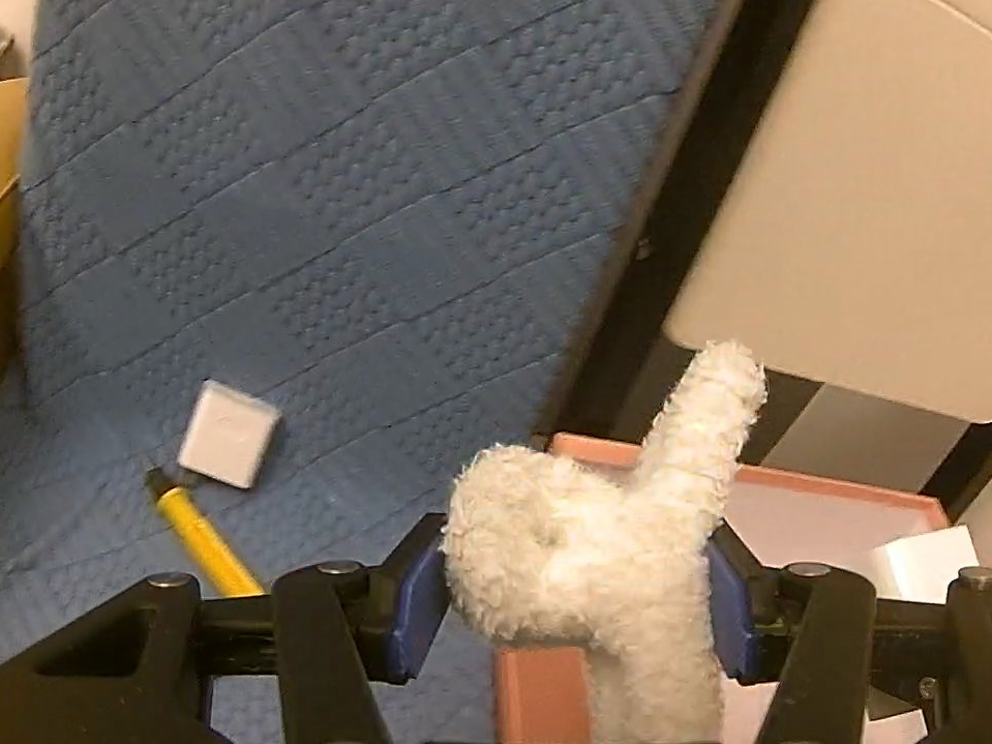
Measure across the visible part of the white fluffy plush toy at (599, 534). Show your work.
Actual size ≈ 4.6 cm
Edges: (449, 515), (704, 548)
Size in pixels = √((704 - 449)² + (548 - 515)²) = 257 px
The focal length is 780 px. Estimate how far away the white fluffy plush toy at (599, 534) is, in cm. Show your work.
Distance from the camera = focal length × actual size / size in pixels = 780 × 4.6 / 257 = 14.0 cm
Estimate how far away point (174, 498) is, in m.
0.43
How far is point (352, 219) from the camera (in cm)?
41.5
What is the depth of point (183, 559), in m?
0.42
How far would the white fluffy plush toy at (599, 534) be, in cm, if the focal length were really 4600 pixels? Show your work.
Distance from the camera = focal length × actual size / size in pixels = 4600 × 4.6 / 257 = 82.3 cm
